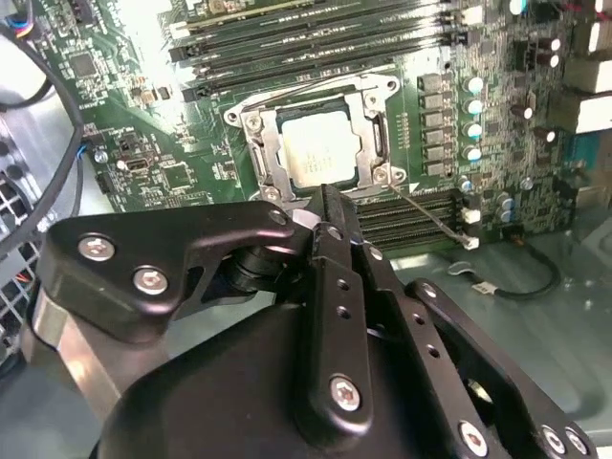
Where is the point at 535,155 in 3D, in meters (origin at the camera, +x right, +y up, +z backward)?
(0.147, 0.046, -0.239)

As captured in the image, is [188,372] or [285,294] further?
[285,294]

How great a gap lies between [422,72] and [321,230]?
5.66 inches

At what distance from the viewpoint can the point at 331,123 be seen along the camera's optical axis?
221 millimetres

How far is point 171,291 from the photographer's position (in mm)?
70

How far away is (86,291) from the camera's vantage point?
0.211 ft

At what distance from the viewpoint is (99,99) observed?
0.730 ft

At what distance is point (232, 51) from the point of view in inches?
8.16

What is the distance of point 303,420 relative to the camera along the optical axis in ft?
0.197

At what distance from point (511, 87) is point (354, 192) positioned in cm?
11.0

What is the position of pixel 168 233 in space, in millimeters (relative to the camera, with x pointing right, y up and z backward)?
(-30, -1, -84)

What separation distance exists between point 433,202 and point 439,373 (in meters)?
0.192

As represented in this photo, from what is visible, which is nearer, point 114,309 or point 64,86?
point 114,309

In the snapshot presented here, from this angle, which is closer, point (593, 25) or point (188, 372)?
point (188, 372)

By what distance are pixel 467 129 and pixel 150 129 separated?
0.192 metres

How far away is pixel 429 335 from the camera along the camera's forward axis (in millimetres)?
89

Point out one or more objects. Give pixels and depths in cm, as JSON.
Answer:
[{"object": "cpu", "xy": [319, 152], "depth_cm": 23.0}]

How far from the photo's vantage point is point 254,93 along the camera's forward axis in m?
0.220
